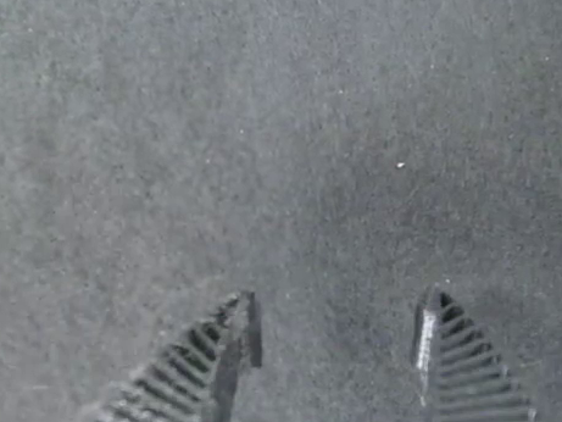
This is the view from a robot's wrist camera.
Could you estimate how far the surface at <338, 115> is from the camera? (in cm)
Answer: 14.4 cm
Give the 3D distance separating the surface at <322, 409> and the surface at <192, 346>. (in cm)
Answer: 6.0 cm
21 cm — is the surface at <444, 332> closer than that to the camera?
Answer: yes
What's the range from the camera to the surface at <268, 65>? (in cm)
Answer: 14.5 cm
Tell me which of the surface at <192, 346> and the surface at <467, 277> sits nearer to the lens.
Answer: the surface at <192, 346>
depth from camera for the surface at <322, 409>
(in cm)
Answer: 15.1 cm
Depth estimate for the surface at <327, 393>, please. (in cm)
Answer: 15.0 cm
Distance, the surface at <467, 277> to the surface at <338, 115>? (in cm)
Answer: 5.4 cm
